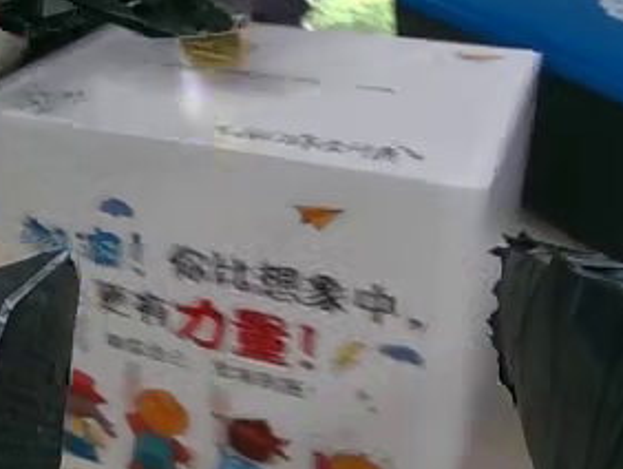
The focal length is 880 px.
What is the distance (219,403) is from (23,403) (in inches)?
8.19

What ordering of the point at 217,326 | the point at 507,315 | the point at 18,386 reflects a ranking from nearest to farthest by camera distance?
the point at 18,386 < the point at 507,315 < the point at 217,326

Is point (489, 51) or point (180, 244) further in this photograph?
point (489, 51)

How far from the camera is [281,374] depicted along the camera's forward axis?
0.886 ft

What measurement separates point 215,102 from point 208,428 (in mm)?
106

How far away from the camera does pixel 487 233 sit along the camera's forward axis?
0.240 meters

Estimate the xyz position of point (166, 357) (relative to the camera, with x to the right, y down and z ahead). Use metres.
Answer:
(-0.047, 0.040, 0.283)

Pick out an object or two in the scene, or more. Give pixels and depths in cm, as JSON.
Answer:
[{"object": "coin", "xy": [215, 49], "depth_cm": 30.9}]

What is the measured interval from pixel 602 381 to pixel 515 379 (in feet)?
0.069

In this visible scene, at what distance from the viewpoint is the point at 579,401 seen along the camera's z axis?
0.086 metres

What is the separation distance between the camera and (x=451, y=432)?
25.8 centimetres

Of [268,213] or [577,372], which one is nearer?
[577,372]

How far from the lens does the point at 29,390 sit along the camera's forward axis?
3.20 inches

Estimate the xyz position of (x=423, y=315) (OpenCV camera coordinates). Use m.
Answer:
(0.030, 0.022, 0.246)

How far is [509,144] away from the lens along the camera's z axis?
0.259 m

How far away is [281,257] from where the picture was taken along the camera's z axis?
0.253 meters

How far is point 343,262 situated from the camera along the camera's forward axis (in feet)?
0.811

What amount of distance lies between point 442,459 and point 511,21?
0.827 feet
